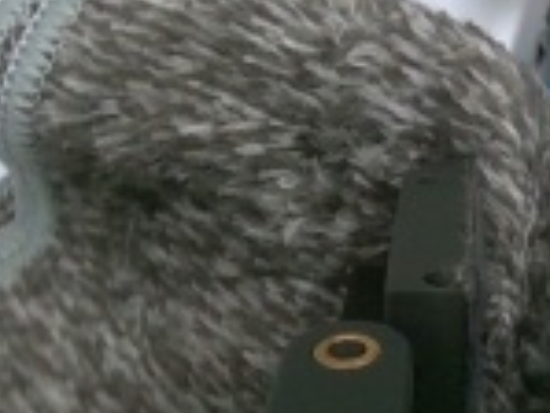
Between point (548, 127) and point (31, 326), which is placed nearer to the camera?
point (548, 127)

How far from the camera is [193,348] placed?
10.7 centimetres

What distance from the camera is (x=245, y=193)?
10.5cm

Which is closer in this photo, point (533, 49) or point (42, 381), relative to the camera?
point (42, 381)

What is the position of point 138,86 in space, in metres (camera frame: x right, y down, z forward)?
(-0.016, -0.015, 0.107)

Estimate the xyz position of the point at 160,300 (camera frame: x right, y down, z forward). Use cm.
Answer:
(-1.4, 1.2, 11.1)

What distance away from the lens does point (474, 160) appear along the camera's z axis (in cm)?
9.4

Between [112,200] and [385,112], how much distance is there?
4.1cm

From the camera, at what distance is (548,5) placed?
0.178 meters

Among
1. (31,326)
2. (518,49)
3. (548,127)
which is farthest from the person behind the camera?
(518,49)

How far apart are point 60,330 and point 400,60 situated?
0.057 metres

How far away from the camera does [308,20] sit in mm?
104

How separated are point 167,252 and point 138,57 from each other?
0.085 feet

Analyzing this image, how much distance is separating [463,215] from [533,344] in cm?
1.7

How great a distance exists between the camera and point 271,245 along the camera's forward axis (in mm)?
105

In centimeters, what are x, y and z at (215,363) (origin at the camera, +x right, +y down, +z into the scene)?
(-0.7, 1.9, 10.5)

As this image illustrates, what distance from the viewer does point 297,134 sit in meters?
0.102

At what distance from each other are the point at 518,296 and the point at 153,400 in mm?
48

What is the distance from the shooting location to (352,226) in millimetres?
101

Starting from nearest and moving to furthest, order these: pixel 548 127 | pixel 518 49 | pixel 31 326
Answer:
1. pixel 548 127
2. pixel 31 326
3. pixel 518 49

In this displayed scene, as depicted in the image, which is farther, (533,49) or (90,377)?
(533,49)

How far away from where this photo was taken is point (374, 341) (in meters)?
0.069

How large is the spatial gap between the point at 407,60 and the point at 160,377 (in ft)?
0.165
